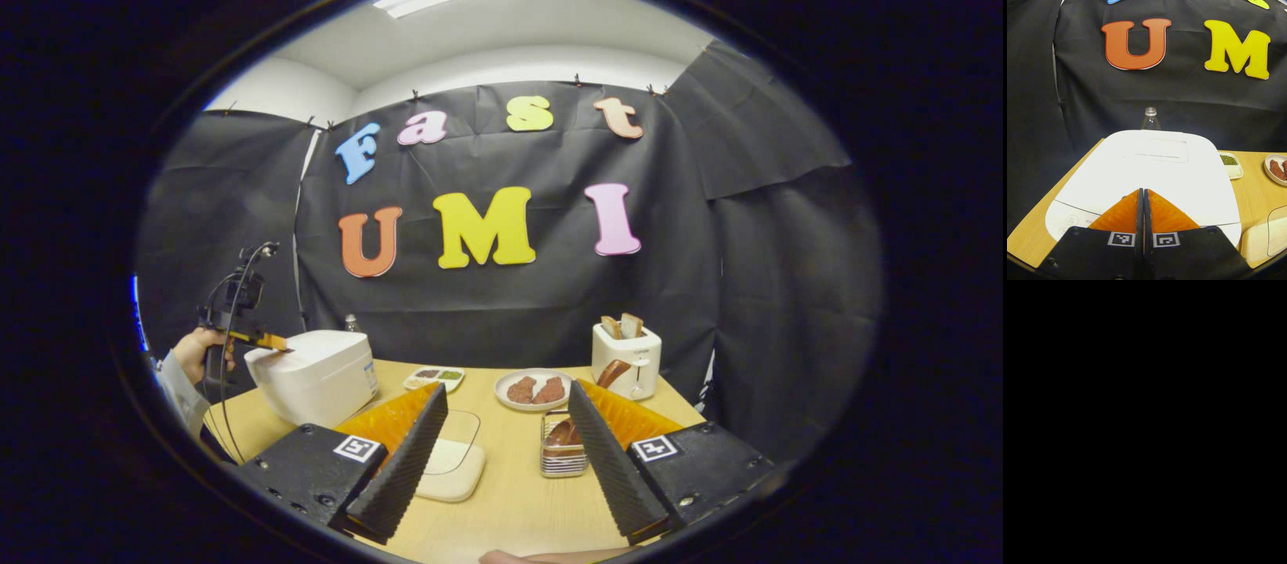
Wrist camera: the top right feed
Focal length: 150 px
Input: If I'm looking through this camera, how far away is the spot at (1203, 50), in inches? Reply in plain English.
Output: The spot at (1203, 50) lies at roughly 18.1 in from the camera.
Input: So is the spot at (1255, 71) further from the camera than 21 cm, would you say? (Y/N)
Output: Y
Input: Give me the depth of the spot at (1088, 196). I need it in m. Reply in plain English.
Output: The spot at (1088, 196) has a depth from the camera of 0.170 m.
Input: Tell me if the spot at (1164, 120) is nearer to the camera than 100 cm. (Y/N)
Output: Y
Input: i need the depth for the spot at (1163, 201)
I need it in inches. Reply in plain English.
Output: From the lens, the spot at (1163, 201) is about 5.1 in away.
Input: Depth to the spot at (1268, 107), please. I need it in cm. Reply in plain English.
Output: The range from the camera to the spot at (1268, 107) is 51.6 cm.
